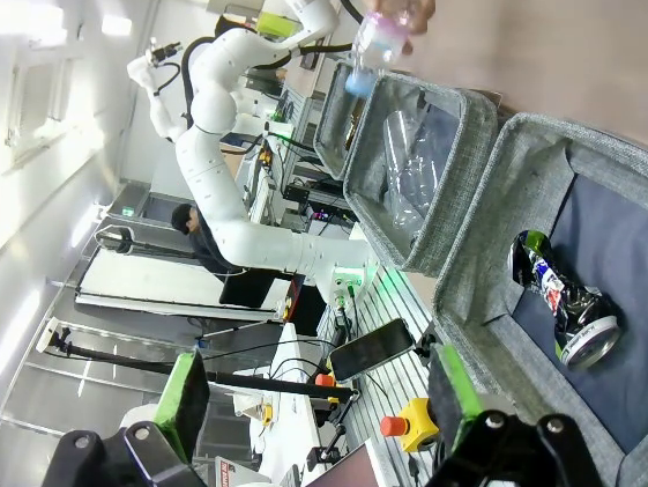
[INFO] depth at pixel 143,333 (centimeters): 370.5
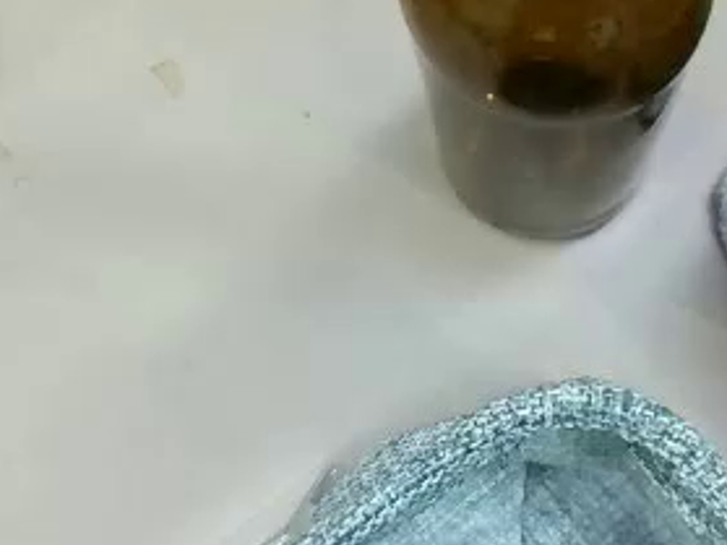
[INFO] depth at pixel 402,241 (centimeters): 25.4
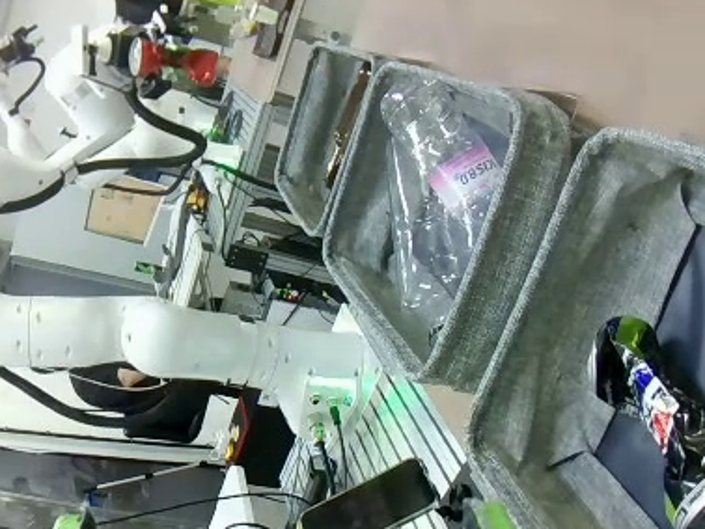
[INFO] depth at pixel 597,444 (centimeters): 40.8
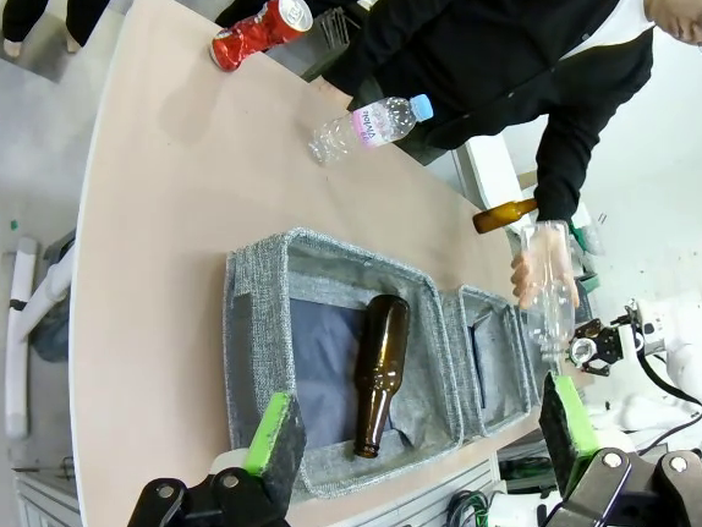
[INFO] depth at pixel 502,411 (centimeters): 75.9
